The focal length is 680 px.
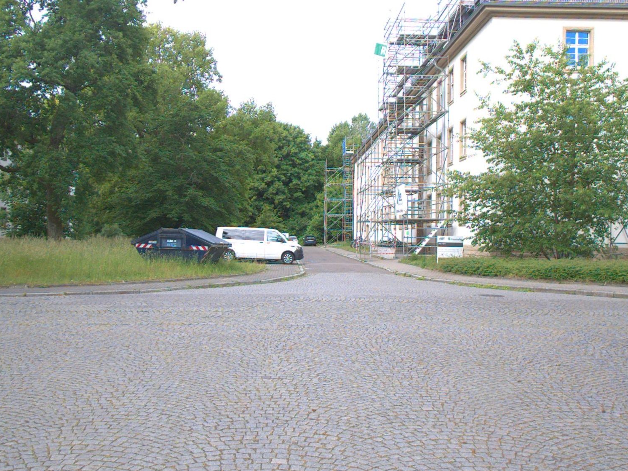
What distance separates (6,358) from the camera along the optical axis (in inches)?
331

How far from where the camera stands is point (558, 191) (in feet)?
90.1

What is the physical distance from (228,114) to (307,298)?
49948 mm

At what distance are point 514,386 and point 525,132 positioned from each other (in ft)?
71.7

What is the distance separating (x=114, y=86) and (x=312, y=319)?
30973mm

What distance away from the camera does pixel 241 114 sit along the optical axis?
210ft

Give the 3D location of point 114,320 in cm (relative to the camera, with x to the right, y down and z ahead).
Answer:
(-355, 144, 1206)

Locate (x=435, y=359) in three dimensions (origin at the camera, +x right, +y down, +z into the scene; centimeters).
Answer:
(151, 147, 848)

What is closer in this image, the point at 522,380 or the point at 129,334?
the point at 522,380

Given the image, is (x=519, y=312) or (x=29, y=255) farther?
(x=29, y=255)

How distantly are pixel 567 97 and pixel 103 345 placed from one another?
23.8 meters

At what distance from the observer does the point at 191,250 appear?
83.9ft

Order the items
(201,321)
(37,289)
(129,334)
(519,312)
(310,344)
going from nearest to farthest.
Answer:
1. (310,344)
2. (129,334)
3. (201,321)
4. (519,312)
5. (37,289)

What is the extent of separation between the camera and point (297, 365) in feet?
26.1

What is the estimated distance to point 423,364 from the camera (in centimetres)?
815

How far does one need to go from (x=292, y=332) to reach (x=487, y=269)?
17077mm

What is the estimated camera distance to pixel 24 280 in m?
20.3

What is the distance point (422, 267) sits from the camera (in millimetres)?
32363

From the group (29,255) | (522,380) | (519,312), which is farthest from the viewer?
(29,255)

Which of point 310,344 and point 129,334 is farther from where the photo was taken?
point 129,334

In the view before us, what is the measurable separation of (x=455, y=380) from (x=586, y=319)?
6899 millimetres

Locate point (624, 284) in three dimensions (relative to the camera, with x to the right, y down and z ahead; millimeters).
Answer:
(10043, 1495, 22100)

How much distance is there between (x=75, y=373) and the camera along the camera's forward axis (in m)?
7.42
